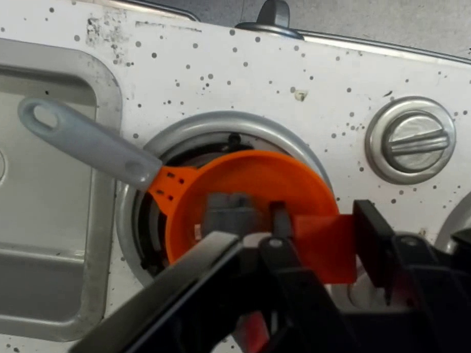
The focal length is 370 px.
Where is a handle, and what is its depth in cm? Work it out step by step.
Position in the image: (79, 136)
Edge pixels: (76, 159), (97, 123)
Apparent size = sqrt((97 - 76)^2 + (159 - 123)^2) = 42 px
Actual size ≈ 1.9 cm
Distance from the camera = focal length * actual size / apparent size = 370 * 1.9 / 42 = 16.7 cm
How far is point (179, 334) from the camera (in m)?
0.088
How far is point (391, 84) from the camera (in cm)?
22.2
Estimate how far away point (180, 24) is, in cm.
21.2
